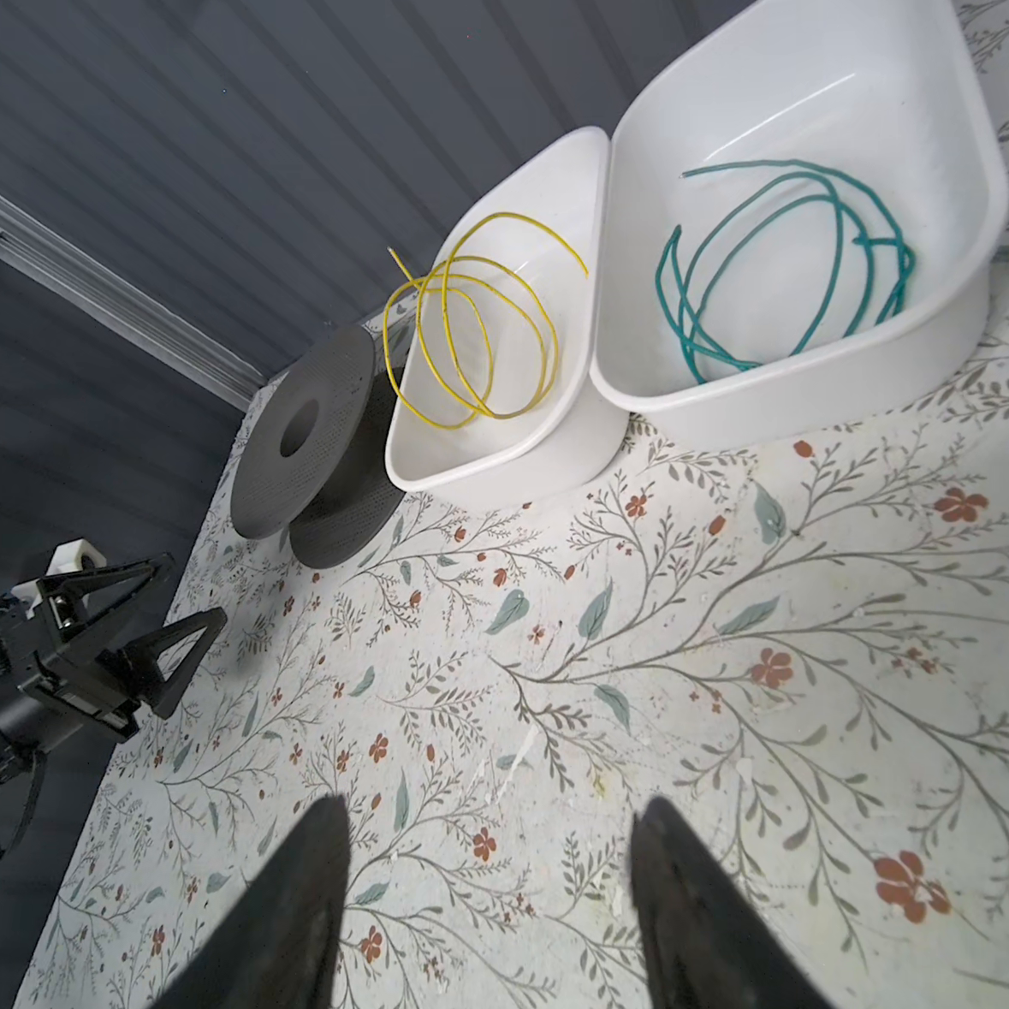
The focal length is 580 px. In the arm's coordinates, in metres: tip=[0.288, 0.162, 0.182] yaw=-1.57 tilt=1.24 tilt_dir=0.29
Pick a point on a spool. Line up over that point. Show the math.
Spool: pixel (313, 486)
Where the gripper would land: (800, 905)
Error right in the picture ≈ -0.249 m
Error up in the picture ≈ 0.259 m
Picture right, in the arm's axes = (cos(yaw), sin(yaw)) = (cos(-1.57), sin(-1.57)) = (0.001, -1.000)
Picture up, in the arm's axes = (-sin(yaw), cos(yaw)) = (1.000, 0.001)
Move = error right · picture right + error up · picture up = -0.249 · (0.001, -1.000) + 0.259 · (1.000, 0.001) = (0.259, 0.249) m
New position = tip + move = (0.288, 0.162) + (0.259, 0.249) = (0.547, 0.411) m
Distance to move = √(0.259² + 0.249²) = 0.359 m
Lined up before moving (within 0.02 m)? 0.359 ≥ 0.02, so no
